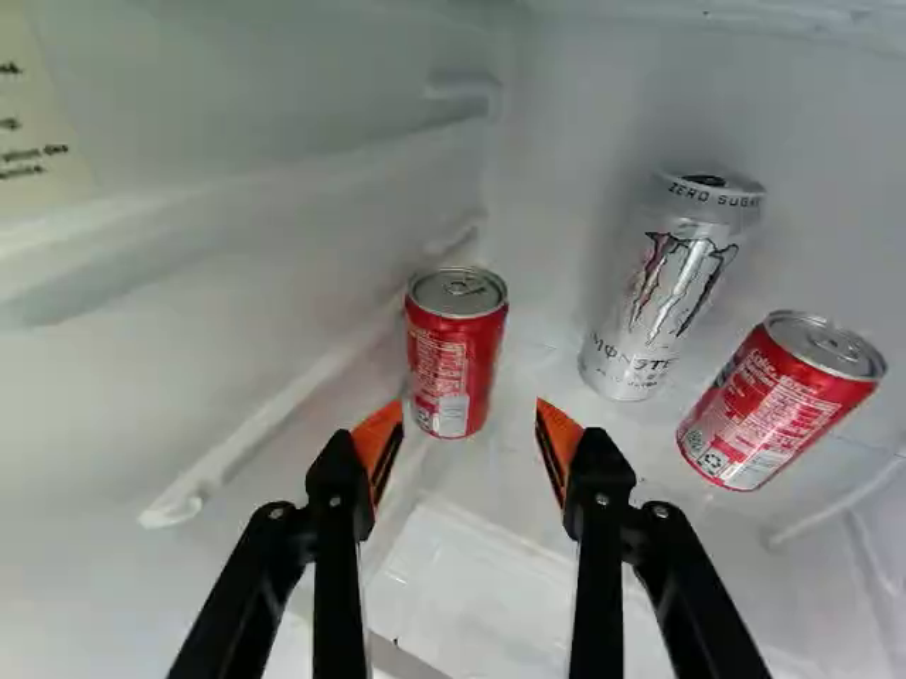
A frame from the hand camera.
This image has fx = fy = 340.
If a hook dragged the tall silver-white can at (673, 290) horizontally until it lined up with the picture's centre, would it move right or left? Left.
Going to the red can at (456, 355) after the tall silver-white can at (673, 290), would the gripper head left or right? Left.
